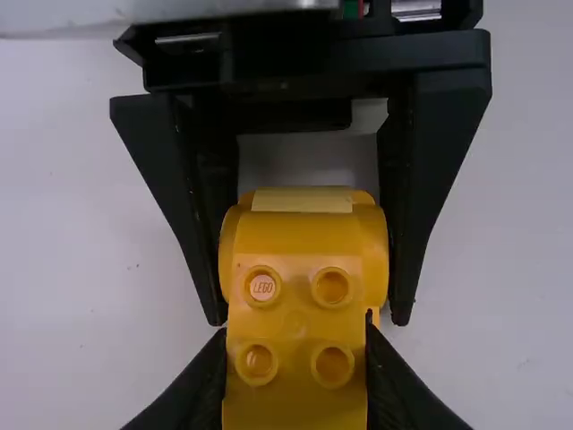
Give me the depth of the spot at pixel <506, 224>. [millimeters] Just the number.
140

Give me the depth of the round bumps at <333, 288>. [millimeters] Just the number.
87

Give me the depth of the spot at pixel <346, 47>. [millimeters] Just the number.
84

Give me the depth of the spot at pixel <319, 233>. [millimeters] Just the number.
93

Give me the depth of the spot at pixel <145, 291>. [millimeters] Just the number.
144

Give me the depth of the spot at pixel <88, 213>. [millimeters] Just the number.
156

